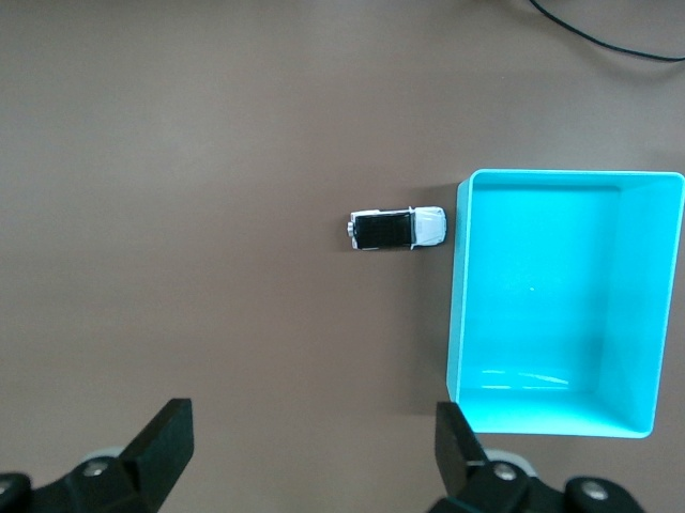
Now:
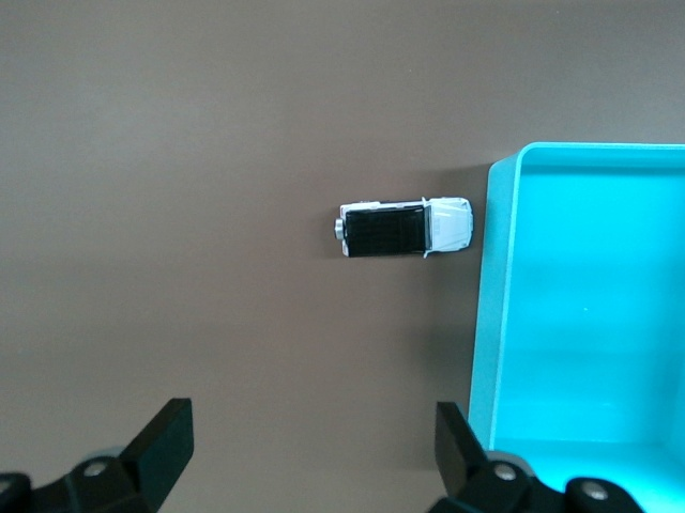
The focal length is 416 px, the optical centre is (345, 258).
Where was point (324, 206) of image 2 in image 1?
[339, 213]
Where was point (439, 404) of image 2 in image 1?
on the gripper
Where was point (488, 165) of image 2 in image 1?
[457, 183]
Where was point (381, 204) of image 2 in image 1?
[380, 211]
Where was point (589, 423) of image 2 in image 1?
[538, 377]
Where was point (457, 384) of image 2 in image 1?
[438, 347]
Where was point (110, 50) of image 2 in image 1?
[188, 102]
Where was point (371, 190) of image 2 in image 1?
[373, 201]
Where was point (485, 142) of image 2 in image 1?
[454, 167]
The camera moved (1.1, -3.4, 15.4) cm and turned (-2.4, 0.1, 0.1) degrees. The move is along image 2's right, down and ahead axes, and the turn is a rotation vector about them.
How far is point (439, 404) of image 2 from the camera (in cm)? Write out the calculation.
Match in image 1: it moves with the camera, so can't triangulate
Depth ≈ 14.3 cm
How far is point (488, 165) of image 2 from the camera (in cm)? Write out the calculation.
Match in image 1: (457, 183)
Lens distortion: small
Without the rotation = (457, 183) rotated by (2.4, -0.1, -0.1) degrees = (457, 165)
Parallax in x = 457 - 488 = -31 px
Pixels from centre = 457 - 345 = 112 px
Depth = (focal length * move right - pixels from centre * move ahead) / parallax = (416 * 1.1 - 112 * 15.4) / (-31) = (457.6 - 1724.8) / (-31) = -1267.2 / (-31) = 40.9 cm
